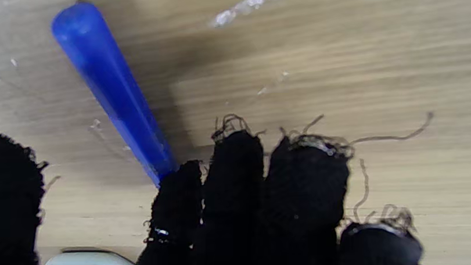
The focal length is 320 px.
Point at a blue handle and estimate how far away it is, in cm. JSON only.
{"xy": [82, 33], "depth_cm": 8.2}
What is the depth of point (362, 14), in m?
0.08
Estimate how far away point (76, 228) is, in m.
0.24
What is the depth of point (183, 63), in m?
0.10
